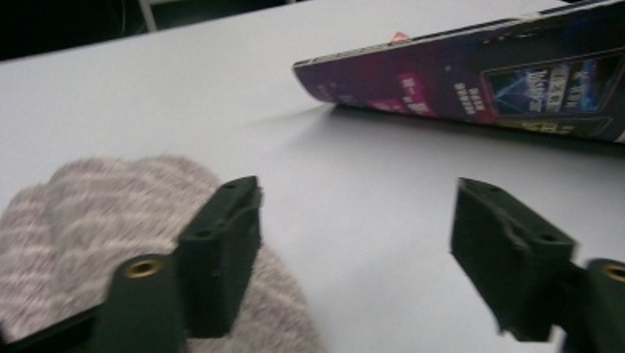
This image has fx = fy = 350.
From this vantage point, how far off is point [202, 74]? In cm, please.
Roughly 33.3 cm from the viewpoint.

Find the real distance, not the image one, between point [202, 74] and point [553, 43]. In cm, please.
~27.9 cm

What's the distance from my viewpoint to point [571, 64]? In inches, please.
About 7.4 in from the camera.

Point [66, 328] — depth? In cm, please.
The depth is 6.3 cm.

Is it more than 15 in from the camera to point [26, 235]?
No.

